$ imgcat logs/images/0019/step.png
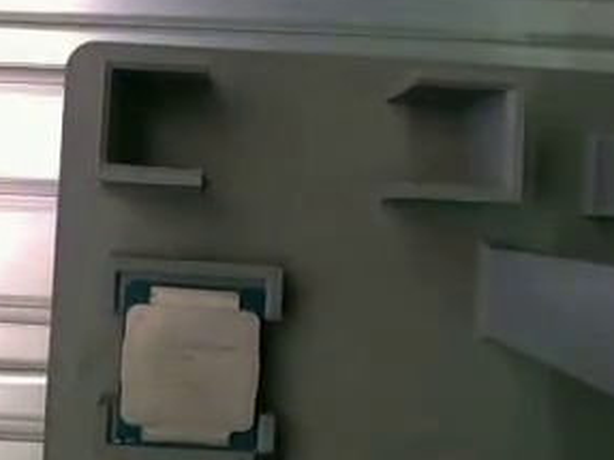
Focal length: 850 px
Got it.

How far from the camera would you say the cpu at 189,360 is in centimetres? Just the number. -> 27.1
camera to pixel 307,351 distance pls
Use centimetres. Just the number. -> 29.0
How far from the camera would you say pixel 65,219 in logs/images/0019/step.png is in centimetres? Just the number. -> 27.7
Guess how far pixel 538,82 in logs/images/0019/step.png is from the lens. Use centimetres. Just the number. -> 29.7
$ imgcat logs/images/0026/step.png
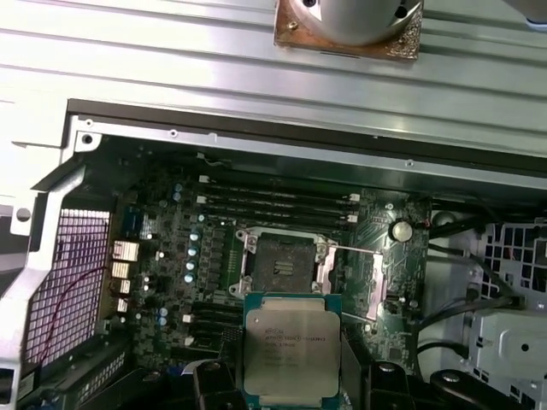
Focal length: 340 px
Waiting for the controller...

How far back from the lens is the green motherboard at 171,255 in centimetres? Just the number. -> 34.0
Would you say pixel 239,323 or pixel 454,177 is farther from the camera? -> pixel 239,323
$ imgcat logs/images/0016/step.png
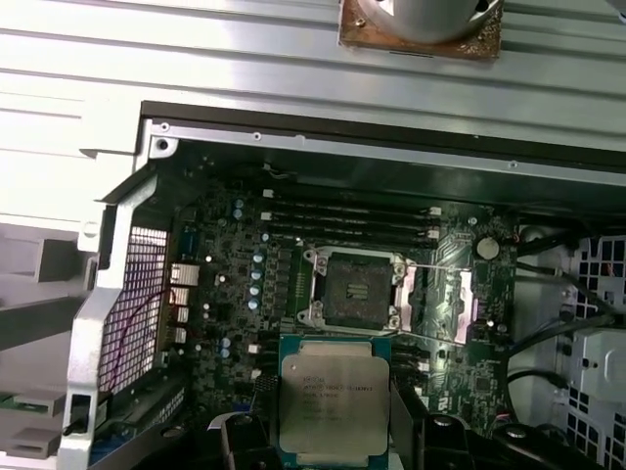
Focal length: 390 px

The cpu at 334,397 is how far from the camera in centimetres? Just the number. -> 15.0
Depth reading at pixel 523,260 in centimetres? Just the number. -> 37.0
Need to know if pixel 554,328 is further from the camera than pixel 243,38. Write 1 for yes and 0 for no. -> 0
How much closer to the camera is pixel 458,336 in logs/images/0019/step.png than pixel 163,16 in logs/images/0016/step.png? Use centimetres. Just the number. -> 8.9
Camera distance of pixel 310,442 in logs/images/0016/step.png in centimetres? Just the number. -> 14.9
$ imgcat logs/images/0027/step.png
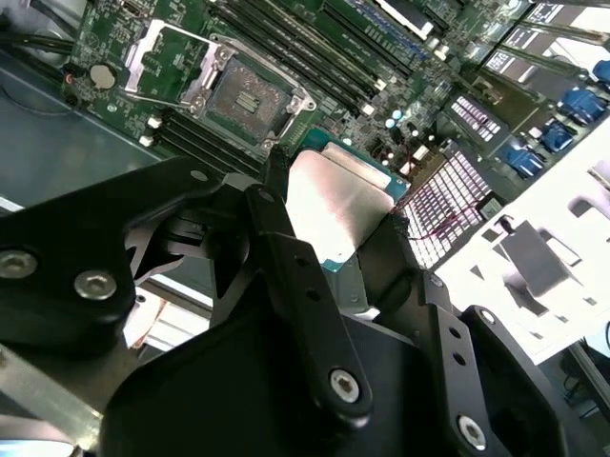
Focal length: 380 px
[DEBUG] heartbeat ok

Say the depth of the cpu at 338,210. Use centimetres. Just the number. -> 14.6
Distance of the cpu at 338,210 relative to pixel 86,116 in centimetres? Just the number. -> 29.7
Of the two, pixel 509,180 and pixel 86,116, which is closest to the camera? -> pixel 509,180
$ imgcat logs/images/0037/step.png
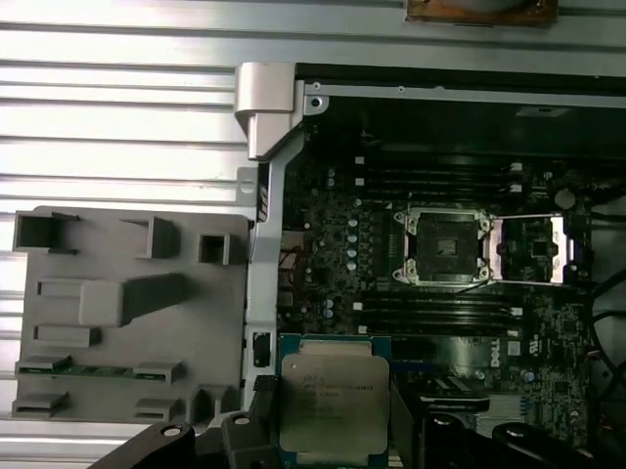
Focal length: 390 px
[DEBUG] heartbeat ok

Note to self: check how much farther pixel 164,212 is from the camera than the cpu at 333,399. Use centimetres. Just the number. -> 23.8
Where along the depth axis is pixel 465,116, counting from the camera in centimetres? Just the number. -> 26.1
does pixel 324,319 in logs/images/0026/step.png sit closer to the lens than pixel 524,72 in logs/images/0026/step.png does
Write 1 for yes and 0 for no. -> 1
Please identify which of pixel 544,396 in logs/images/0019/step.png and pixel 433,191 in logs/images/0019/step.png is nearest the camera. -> pixel 433,191 in logs/images/0019/step.png
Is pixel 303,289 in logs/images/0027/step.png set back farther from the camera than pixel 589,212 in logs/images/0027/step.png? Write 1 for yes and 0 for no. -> 0
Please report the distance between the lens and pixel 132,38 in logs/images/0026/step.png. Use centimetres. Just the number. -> 37.3
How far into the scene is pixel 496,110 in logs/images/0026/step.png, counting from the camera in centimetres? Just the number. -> 37.2
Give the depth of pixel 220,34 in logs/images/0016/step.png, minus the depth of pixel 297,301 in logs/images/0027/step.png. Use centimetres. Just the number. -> 31.0
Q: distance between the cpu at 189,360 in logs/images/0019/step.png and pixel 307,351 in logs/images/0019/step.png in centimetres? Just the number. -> 4.2
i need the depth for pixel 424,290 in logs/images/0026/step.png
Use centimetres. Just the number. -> 35.1
